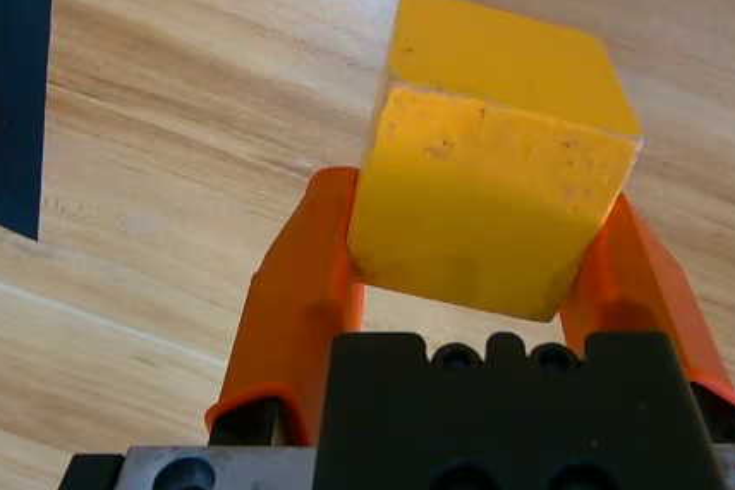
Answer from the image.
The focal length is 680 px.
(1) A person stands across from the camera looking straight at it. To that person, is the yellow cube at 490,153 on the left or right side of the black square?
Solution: Left
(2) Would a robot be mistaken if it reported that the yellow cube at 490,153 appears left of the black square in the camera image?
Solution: Yes
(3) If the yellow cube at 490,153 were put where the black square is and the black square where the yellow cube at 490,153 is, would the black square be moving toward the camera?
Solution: Yes
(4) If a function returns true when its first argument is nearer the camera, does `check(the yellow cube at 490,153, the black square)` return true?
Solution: Yes
